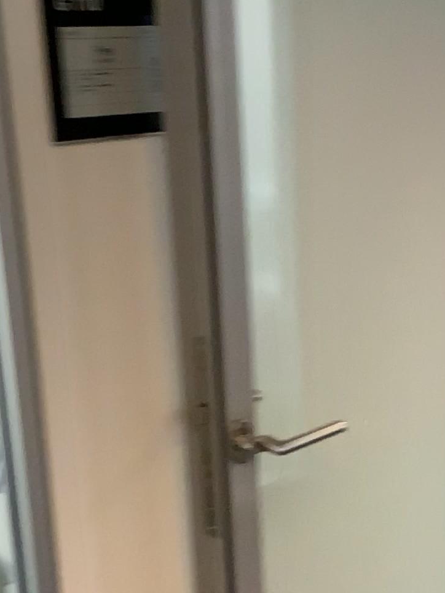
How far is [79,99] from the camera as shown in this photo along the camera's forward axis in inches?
55.0

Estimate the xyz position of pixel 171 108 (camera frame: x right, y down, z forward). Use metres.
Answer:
(-0.07, -0.27, 1.42)

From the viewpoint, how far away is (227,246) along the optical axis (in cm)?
150

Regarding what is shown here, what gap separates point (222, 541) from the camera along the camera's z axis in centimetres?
155

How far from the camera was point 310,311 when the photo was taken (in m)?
1.75

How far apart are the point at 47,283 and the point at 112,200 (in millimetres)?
156

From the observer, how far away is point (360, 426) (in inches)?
74.4

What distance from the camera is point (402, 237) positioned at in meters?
1.87

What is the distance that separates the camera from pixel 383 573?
2019 millimetres

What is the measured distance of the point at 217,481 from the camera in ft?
5.09

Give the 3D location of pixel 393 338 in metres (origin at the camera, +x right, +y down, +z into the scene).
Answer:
(0.33, 0.08, 1.91)

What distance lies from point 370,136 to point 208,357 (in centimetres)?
52

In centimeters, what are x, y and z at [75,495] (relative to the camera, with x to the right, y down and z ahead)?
(-23, 31, 154)

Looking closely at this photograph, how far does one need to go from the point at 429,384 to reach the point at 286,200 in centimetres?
58

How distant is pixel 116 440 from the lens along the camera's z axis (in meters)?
1.53
